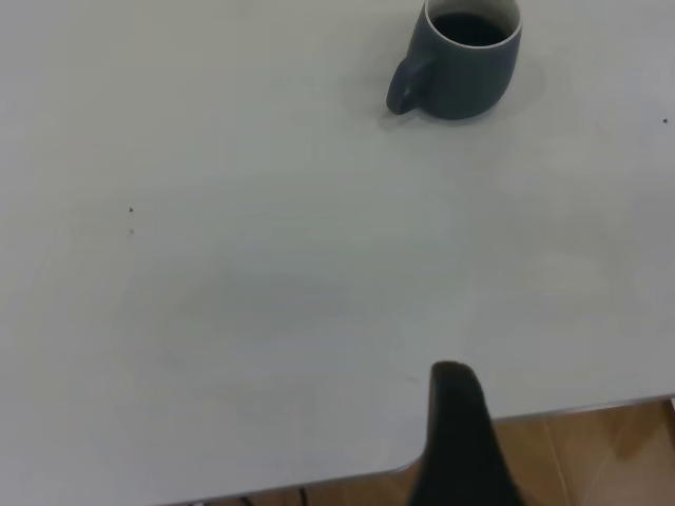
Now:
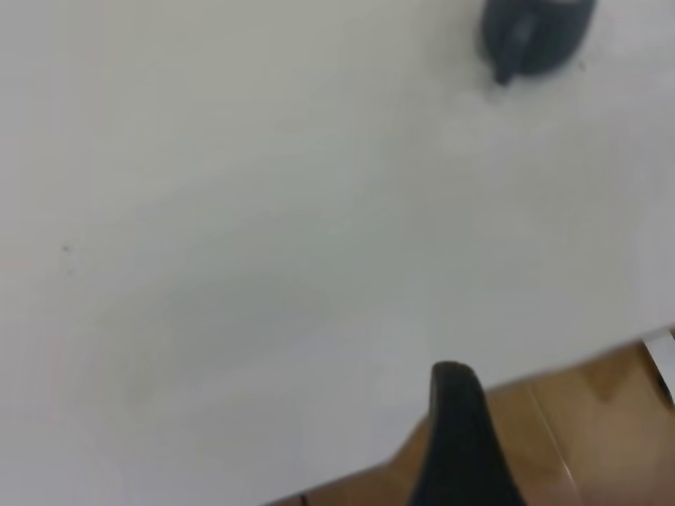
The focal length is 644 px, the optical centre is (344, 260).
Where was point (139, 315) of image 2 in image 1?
[192, 288]
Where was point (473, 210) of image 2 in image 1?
[533, 242]
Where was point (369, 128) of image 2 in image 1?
[443, 145]
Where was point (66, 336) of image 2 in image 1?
[121, 295]
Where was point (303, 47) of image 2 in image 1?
[391, 59]
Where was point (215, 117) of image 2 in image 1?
[296, 112]
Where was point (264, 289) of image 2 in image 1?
[314, 283]
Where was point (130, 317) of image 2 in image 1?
[183, 288]
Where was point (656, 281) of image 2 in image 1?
out of view
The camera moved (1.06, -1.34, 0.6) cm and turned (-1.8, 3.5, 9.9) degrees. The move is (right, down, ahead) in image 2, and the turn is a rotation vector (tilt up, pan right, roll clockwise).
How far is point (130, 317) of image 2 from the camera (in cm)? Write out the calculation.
Same point in image 1: (183, 288)
Lens distortion: small
Without the rotation = (183, 288) rotated by (1.8, -3.5, -9.9) degrees = (147, 299)
Parallax in y = 299 - 317 = -18 px
Pixels from centre = 299 - 260 = 39 px
Depth = (focal length · move down - pixels from centre · move ahead) / parallax = (644 · (-1.34) - 39 · 0.6) / (-18) = (-862.96 - 23.4) / (-18) = -886.36 / (-18) = 49.2 cm
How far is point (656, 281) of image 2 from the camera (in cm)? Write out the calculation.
Same point in image 1: out of view, so can't triangulate
Estimated depth ≈ 51.3 cm
